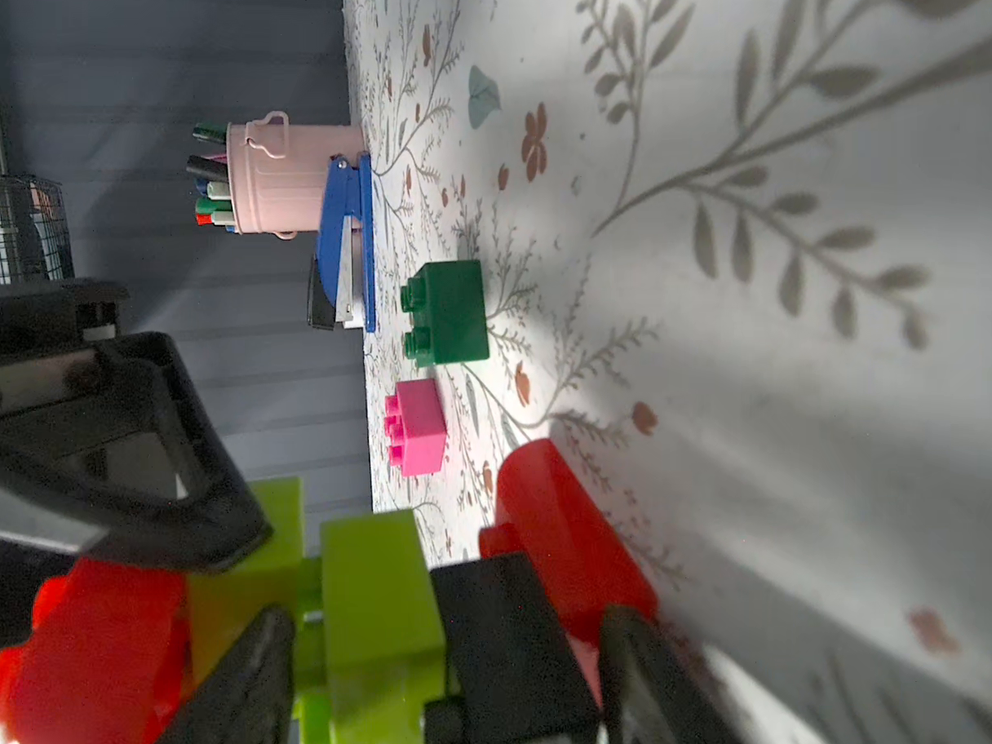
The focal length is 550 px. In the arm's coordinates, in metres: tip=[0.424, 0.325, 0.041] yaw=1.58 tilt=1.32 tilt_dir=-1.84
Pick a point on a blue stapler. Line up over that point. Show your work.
Blue stapler: pixel (346, 251)
Spot straight below the gripper: (459, 637)
Offset right in the picture ≈ -0.390 m
Offset up in the picture ≈ 0.034 m
Picture right, in the arm's axes = (cos(yaw), sin(yaw)) = (cos(1.58), sin(1.58)) = (-0.009, 1.000)
Picture up, in the arm's axes = (-sin(yaw), cos(yaw)) = (-1.000, -0.009)
Move = offset right · picture right + offset up · picture up = -0.390 · (-0.009, 1.000) + 0.034 · (-1.000, -0.009) = (-0.030, -0.390) m
Target = tip + move = (0.424, 0.325) + (-0.030, -0.390) = (0.394, -0.065) m
Length of the move = √((-0.030)² + (-0.390)²) = 0.391 m
Lined up before moving (within 0.02 m)? 0.391 ≥ 0.02, so no
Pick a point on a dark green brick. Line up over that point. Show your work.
Dark green brick: pixel (445, 312)
Spot straight below the gripper: (459, 637)
Offset right in the picture ≈ -0.092 m
Offset up in the picture ≈ 0.037 m
Picture right, in the arm's axes = (cos(yaw), sin(yaw)) = (cos(1.58), sin(1.58)) = (-0.009, 1.000)
Picture up, in the arm's axes = (-sin(yaw), cos(yaw)) = (-1.000, -0.009)
Move = offset right · picture right + offset up · picture up = -0.092 · (-0.009, 1.000) + 0.037 · (-1.000, -0.009) = (-0.036, -0.092) m
Target = tip + move = (0.424, 0.325) + (-0.036, -0.092) = (0.388, 0.233) m
Length of the move = √((-0.036)² + (-0.092)²) = 0.099 m
Lined up before moving (within 0.02 m)? 0.099 ≥ 0.02, so no
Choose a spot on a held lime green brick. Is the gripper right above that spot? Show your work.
Held lime green brick: pixel (280, 517)
Spot straight below the gripper: (459, 637)
Offset right in the picture ≈ -0.026 m
Offset up in the picture ≈ 0.011 m
Picture right, in the arm's axes = (cos(yaw), sin(yaw)) = (cos(1.58), sin(1.58)) = (-0.009, 1.000)
Picture up, in the arm's axes = (-sin(yaw), cos(yaw)) = (-1.000, -0.009)
Move = offset right · picture right + offset up · picture up = -0.026 · (-0.009, 1.000) + 0.011 · (-1.000, -0.009) = (-0.011, -0.026) m
Target = tip + move = (0.424, 0.325) + (-0.011, -0.026) = (0.413, 0.299) m
Length of the move = √((-0.011)² + (-0.026)²) = 0.028 m
Lined up (within 0.02 m)? 0.028 ≥ 0.02, so no
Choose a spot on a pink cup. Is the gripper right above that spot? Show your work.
Pink cup: pixel (290, 178)
Spot straight below the gripper: (459, 637)
Offset right in the picture ≈ -0.422 m
Offset up in the picture ≈ 0.090 m
Picture right, in the arm's axes = (cos(yaw), sin(yaw)) = (cos(1.58), sin(1.58)) = (-0.009, 1.000)
Picture up, in the arm's axes = (-sin(yaw), cos(yaw)) = (-1.000, -0.009)
Move = offset right · picture right + offset up · picture up = -0.422 · (-0.009, 1.000) + 0.090 · (-1.000, -0.009) = (-0.086, -0.423) m
Target = tip + move = (0.424, 0.325) + (-0.086, -0.423) = (0.338, -0.098) m
Length of the move = √((-0.086)² + (-0.423)²) = 0.432 m
Lined up (within 0.02 m)? 0.432 ≥ 0.02, so no
